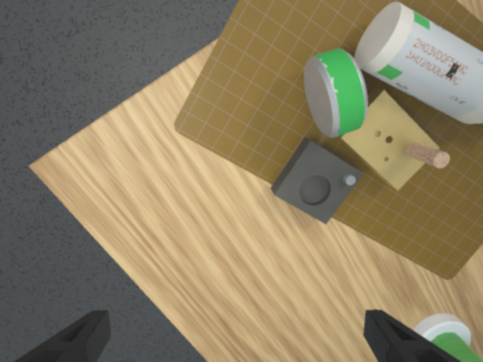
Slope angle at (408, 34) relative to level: 7 deg
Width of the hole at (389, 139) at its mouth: 0.9 cm
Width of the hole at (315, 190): 3.8 cm
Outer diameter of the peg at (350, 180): 1.2 cm
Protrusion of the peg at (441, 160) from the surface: 5.0 cm
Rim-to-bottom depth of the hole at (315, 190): 0.8 cm
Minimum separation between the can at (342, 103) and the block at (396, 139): 0.7 cm
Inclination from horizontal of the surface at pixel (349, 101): 5 deg
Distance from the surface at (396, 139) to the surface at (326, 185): 9.6 cm
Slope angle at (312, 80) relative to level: 90 deg
